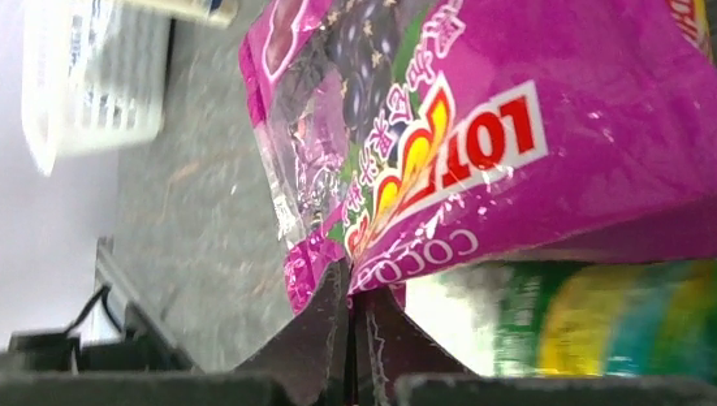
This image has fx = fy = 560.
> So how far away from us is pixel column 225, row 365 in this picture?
427 mm
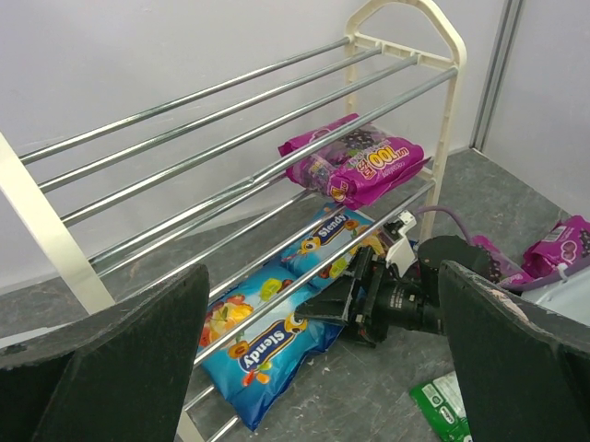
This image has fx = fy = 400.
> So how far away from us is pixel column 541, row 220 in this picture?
759 mm
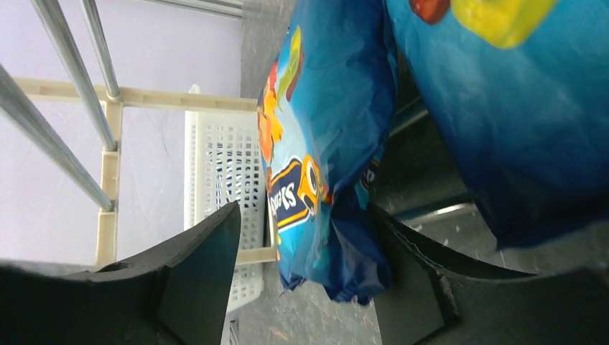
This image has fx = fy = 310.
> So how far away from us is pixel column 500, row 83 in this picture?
86 mm
